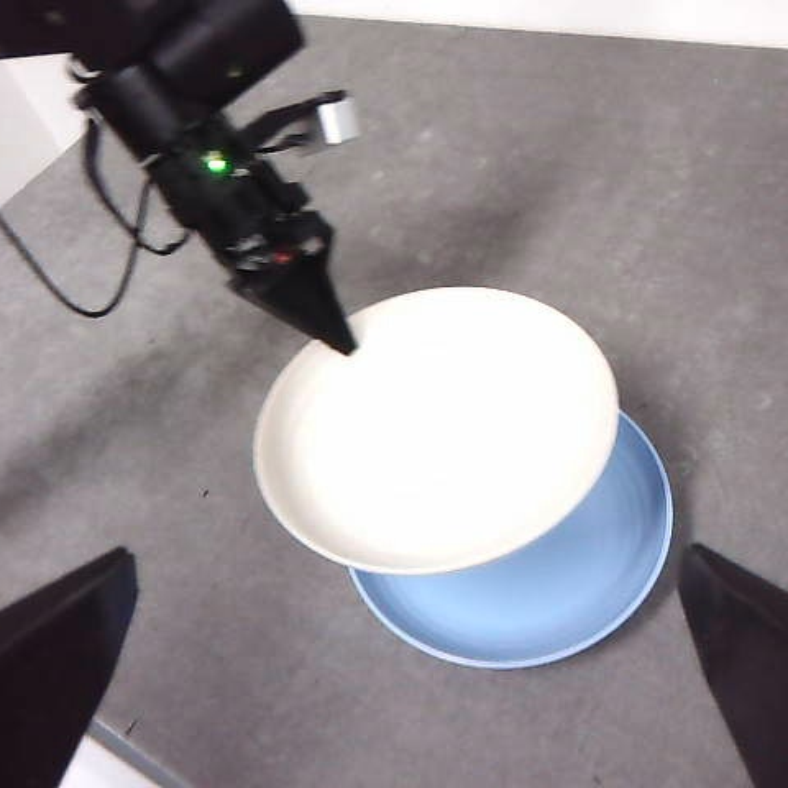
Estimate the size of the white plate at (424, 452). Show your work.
Actual span: about 18.9 cm
Opposite edges: (275, 511), (598, 350)
Span in pixels = sqrt((598 - 275)^2 + (511 - 350)^2) = 361 px
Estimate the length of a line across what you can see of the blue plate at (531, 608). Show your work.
Actual span: about 17.4 cm
Opposite edges: (409, 642), (671, 492)
Span in pixels = sqrt((671 - 409)^2 + (642 - 492)^2) = 302 px
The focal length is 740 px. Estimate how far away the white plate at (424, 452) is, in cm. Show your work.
Depth = focal length * actual span / span in pixels = 740 * 18.9 / 361 = 38.7 cm
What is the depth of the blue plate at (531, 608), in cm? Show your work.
Depth = focal length * actual span / span in pixels = 740 * 17.4 / 302 = 42.6 cm
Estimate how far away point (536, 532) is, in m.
0.355
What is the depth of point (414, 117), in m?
0.773
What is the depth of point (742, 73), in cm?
70.1
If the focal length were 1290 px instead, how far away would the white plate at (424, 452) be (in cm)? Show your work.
Depth = focal length * actual span / span in pixels = 1290 * 18.9 / 361 = 67.5 cm
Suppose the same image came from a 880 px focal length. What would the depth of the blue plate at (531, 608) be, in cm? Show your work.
Depth = focal length * actual span / span in pixels = 880 * 17.4 / 302 = 50.7 cm
